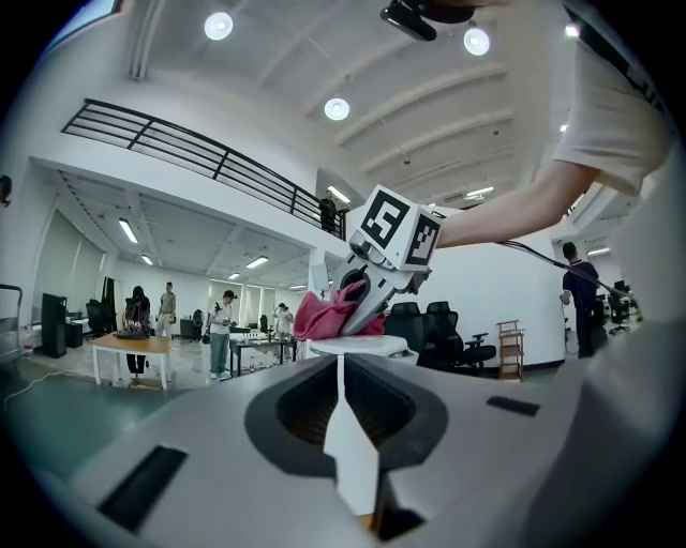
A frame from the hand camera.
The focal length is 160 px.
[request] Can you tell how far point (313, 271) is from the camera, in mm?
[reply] Somewhere near 2568 mm.
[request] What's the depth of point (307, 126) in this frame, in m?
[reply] Around 3.626 m.
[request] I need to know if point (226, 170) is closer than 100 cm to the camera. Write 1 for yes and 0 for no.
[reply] 0
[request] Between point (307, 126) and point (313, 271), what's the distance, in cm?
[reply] Best guess: 436.3 cm.
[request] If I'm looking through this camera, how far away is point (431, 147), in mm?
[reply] The depth is 4328 mm.
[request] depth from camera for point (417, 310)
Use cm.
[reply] It's about 175.1 cm away.
